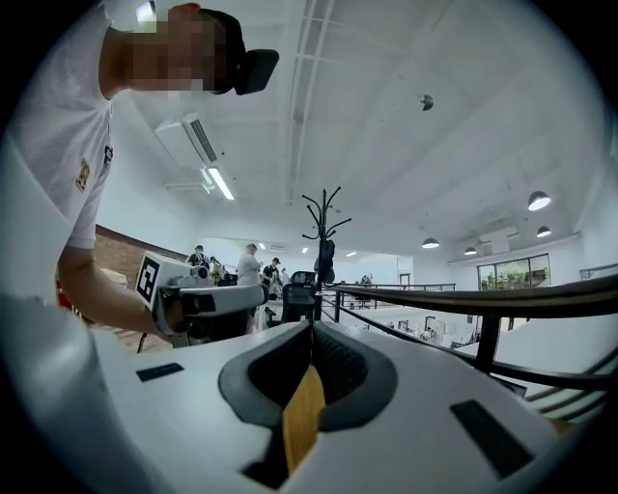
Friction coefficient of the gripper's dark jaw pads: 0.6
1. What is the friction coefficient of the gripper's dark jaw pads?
It is 0.6.
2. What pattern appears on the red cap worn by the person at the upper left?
The cap is black, not red.
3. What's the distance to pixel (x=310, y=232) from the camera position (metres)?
5.09
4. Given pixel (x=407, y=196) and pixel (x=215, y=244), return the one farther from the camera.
pixel (x=215, y=244)
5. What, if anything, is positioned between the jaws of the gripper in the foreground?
A flat, yellowish-brown object that resembles wood is between the dark jaws of the gripper.
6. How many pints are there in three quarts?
There are six pints in three quarts.
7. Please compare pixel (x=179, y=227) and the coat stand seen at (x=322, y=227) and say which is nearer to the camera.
coat stand seen at (x=322, y=227)
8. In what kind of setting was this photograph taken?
It was taken in a spacious indoor room with white walls, a high white ceiling and a railing on one side.
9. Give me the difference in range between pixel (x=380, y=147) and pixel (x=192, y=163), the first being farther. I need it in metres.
0.49
